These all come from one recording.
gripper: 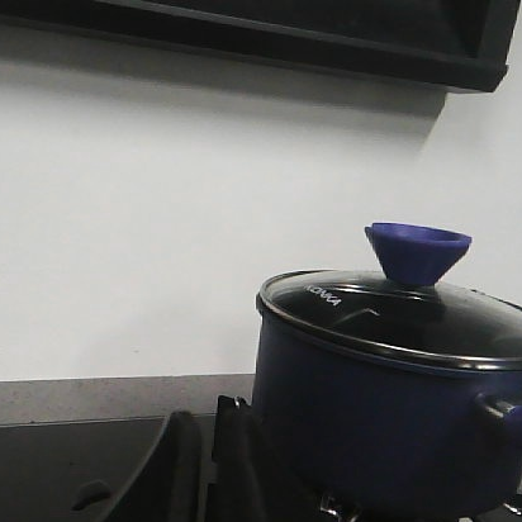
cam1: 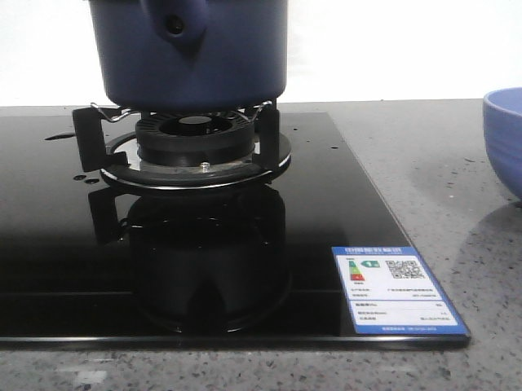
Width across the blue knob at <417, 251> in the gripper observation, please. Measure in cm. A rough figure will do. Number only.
5

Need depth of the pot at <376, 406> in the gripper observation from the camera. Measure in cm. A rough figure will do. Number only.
30

